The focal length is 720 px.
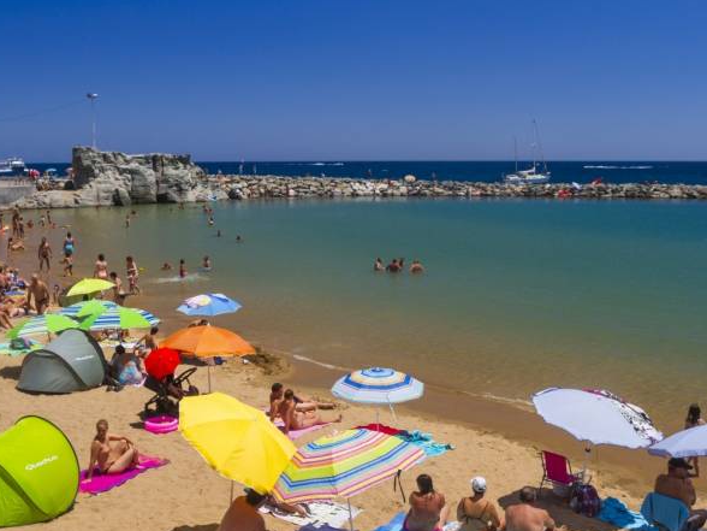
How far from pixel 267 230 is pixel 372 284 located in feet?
64.4

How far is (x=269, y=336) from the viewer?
18.6 m

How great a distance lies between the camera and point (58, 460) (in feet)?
25.9

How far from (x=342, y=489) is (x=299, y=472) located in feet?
1.76

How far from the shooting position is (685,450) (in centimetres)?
731

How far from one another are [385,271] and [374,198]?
50.2 meters

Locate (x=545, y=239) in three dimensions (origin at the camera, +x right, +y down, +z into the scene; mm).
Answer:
(11318, -1554, 42289)

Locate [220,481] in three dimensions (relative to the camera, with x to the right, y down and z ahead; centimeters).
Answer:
(-172, 278, 924)

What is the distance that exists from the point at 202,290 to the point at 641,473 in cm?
1735

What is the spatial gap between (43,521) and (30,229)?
38.4 m

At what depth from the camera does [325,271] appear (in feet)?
96.3

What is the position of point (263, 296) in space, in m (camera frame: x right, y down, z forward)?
(-2.98, 1.05, 23.93)

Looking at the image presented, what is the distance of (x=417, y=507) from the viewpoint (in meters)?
7.84

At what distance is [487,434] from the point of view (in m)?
11.8

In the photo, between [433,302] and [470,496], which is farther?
[433,302]

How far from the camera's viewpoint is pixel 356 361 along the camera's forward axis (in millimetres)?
16315

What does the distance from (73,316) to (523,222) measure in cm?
4361

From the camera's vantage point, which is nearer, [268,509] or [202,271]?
[268,509]

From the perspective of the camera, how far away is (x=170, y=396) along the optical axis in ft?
38.7

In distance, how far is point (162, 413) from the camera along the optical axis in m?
11.4

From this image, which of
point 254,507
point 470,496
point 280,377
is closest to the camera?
point 254,507

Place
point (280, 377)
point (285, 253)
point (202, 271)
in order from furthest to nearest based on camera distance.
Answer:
point (285, 253) → point (202, 271) → point (280, 377)

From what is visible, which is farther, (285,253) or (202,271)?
(285,253)
